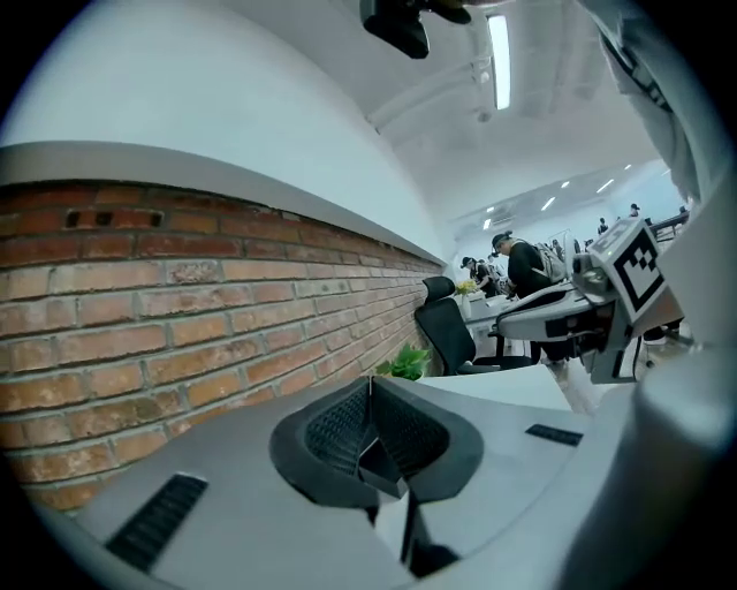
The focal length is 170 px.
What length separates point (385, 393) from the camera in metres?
0.09

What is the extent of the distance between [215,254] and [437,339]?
1.26 m

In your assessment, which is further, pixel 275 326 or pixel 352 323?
pixel 352 323

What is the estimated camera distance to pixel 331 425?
2.88 inches

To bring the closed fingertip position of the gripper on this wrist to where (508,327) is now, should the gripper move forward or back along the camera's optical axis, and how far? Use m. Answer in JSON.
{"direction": "forward", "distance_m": 0.067}

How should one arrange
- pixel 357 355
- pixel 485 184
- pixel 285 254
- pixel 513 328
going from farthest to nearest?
pixel 485 184
pixel 357 355
pixel 285 254
pixel 513 328

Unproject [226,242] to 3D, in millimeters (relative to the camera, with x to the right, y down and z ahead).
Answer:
(-367, -128, 369)

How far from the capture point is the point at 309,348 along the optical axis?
47.8cm

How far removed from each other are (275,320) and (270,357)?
0.10 metres

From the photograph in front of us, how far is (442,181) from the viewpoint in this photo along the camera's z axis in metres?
2.49

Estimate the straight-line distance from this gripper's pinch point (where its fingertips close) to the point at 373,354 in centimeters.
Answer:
63.9

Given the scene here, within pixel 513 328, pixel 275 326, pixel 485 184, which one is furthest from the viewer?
pixel 485 184

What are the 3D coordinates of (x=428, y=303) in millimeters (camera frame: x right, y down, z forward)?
(484, 93, 1316)

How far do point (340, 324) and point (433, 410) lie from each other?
1.877 feet

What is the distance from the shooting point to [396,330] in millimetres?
941

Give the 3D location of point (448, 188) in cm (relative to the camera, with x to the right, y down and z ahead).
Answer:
(134.8, -172.1, 247.6)

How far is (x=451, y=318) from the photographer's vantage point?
4.442ft

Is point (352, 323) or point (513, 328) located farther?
point (352, 323)

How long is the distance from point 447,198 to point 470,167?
25.86 inches

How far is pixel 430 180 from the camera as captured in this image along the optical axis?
2.58 metres

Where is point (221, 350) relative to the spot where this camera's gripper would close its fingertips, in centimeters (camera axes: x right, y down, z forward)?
(-31.4, 7.1, 18.1)

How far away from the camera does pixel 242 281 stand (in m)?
0.38

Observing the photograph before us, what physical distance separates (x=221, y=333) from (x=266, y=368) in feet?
0.43

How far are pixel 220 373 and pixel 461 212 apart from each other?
321.5cm

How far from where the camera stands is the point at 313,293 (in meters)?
0.57

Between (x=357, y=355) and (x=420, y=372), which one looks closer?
(x=420, y=372)

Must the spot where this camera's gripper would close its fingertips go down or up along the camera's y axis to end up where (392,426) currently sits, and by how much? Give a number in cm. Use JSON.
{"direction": "down", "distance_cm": 2.3}
